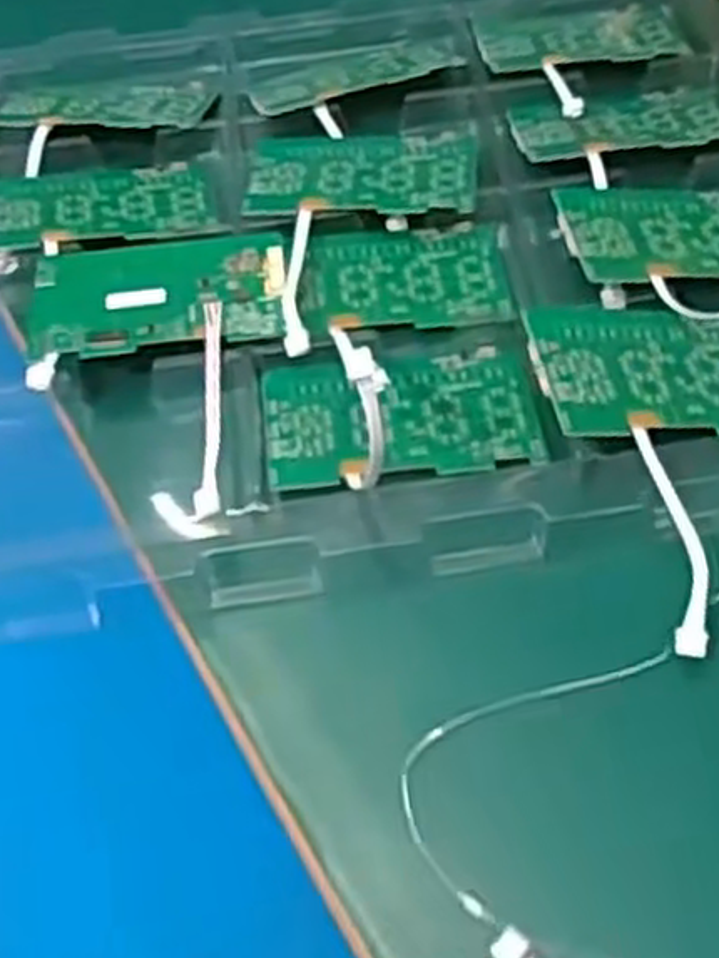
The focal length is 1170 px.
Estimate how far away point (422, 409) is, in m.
0.574
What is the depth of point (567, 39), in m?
0.791
